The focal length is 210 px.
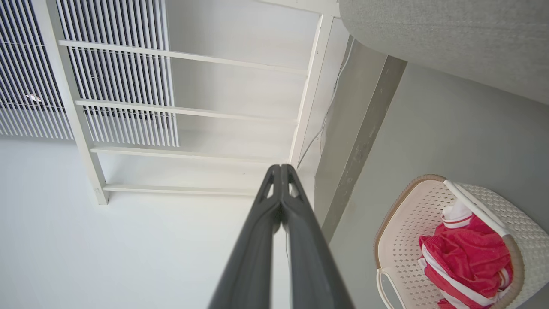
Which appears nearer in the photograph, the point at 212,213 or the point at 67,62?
the point at 67,62

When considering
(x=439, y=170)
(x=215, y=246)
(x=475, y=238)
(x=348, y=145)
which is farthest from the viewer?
(x=215, y=246)

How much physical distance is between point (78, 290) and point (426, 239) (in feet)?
4.177

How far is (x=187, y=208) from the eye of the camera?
98.1 cm

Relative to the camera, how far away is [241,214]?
40.17 inches

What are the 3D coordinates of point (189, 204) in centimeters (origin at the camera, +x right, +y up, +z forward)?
(-40.2, -24.2, 98.7)

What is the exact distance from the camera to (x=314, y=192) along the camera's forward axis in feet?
3.668

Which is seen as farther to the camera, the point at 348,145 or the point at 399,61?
the point at 348,145

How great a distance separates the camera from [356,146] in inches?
30.06

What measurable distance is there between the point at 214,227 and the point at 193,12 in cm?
91.6

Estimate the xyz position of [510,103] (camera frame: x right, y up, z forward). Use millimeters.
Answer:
(423, 89, 359)

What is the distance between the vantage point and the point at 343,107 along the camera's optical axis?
0.867 metres

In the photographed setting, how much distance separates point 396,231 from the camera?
19.03 inches

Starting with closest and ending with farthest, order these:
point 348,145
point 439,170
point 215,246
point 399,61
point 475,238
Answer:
1. point 475,238
2. point 439,170
3. point 399,61
4. point 348,145
5. point 215,246

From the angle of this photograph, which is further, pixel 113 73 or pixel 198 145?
pixel 198 145

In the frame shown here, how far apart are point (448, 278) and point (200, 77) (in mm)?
1027

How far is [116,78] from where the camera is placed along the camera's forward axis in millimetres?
714

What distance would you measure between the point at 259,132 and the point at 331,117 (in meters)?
0.373

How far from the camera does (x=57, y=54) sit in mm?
625

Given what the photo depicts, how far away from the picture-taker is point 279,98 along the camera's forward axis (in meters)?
1.022

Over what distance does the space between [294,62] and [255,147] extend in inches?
18.05

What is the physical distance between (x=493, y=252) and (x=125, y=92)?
1.057m

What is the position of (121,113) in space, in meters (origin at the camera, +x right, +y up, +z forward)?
(-0.582, 0.152, 0.779)
